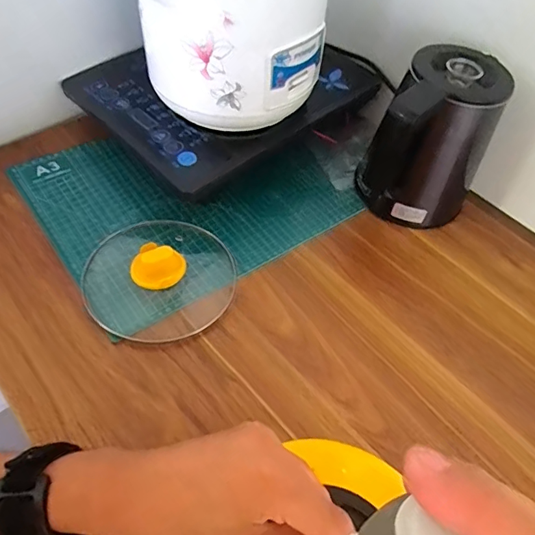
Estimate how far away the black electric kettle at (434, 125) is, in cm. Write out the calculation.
Endpoints: (472, 48), (394, 222)
Physical size ~ 22.3 cm
Size in the image = sqrt((472 - 394)**2 + (222 - 48)**2) = 191 px
Focal length ~ 480 px
Distance = focal length * physical size / size in the image = 480 * 22.3 / 191 = 56.0 cm
